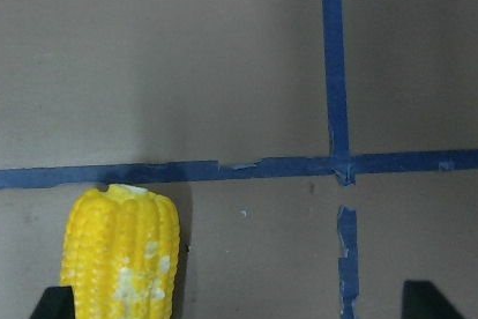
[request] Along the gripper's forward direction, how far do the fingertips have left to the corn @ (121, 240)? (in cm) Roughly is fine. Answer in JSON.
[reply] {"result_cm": 5}
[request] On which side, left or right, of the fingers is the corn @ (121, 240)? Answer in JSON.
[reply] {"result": "left"}
